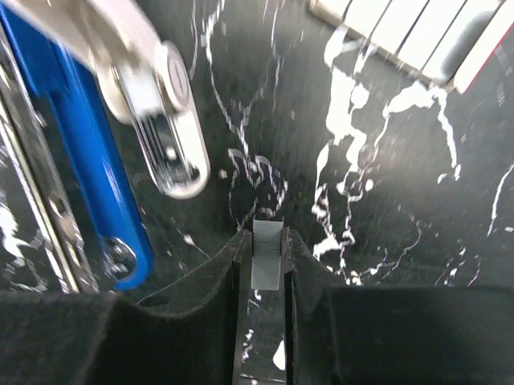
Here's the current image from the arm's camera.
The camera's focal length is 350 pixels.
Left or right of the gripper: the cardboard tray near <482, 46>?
Right, judging by the image.
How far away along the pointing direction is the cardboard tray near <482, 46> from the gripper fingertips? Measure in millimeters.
Looks like 46 mm.
